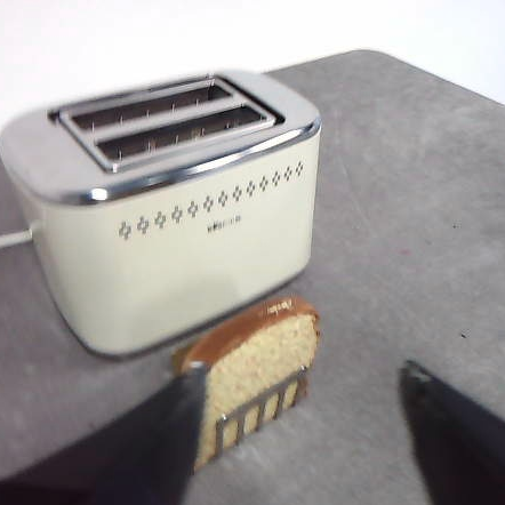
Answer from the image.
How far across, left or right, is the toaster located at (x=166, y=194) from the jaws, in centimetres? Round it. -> left: 10 centimetres
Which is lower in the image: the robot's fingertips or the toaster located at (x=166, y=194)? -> the robot's fingertips
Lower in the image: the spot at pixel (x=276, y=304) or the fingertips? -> the fingertips
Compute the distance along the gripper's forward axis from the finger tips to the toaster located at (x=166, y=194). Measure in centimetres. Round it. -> 26 centimetres
